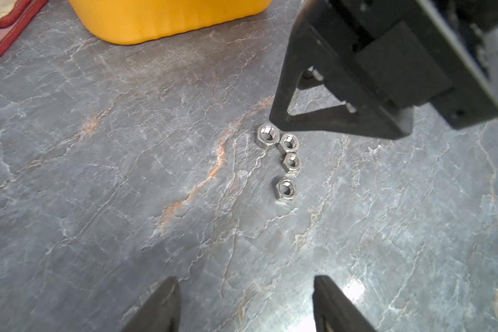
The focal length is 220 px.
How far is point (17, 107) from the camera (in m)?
0.18
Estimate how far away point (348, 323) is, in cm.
6.7
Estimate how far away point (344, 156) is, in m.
0.23
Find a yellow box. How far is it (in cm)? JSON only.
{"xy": [141, 7], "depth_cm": 18.8}
